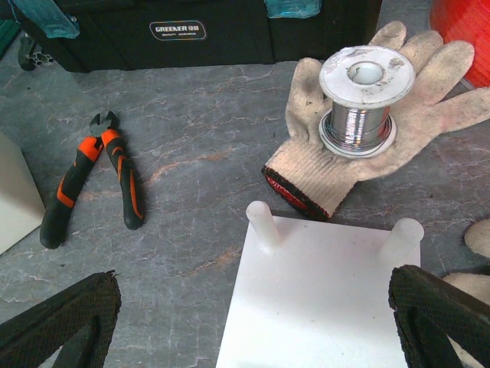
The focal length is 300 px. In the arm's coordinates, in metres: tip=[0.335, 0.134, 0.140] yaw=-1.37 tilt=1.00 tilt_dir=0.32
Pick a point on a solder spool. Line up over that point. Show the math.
Solder spool: pixel (364, 78)
Going straight down, the gripper lands at: (280, 320)
Gap right in the picture ≈ 0.073 m
Gap up in the picture ≈ 0.149 m
Picture right, in the arm's axes = (cos(yaw), sin(yaw)) = (cos(-1.37), sin(-1.37)) = (0.199, -0.980)
Picture up, in the arm's axes = (-sin(yaw), cos(yaw)) = (0.980, 0.199)
Move = gap right × picture right + gap up × picture up = 0.073 × (0.199, -0.980) + 0.149 × (0.980, 0.199) = (0.161, -0.042) m
Goal = tip + move = (0.335, 0.134) + (0.161, -0.042) = (0.496, 0.092) m
Distance to move = √(0.161² + (-0.042)²) = 0.166 m
Lined up before the move (within 0.02 m)? 0.166 ≥ 0.02, so no
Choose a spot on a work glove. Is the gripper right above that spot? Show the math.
Work glove: pixel (314, 178)
Going straight down, the gripper lands at: (280, 320)
Gap right in the picture ≈ 0.033 m
Gap up in the picture ≈ 0.101 m
Picture right, in the arm's axes = (cos(yaw), sin(yaw)) = (cos(-1.37), sin(-1.37)) = (0.199, -0.980)
Picture up, in the arm's axes = (-sin(yaw), cos(yaw)) = (0.980, 0.199)
Move = gap right × picture right + gap up × picture up = 0.033 × (0.199, -0.980) + 0.101 × (0.980, 0.199) = (0.106, -0.012) m
Goal = tip + move = (0.335, 0.134) + (0.106, -0.012) = (0.441, 0.122) m
Distance to move = √(0.106² + (-0.012)²) = 0.107 m
Lined up (within 0.02 m)? 0.107 ≥ 0.02, so no
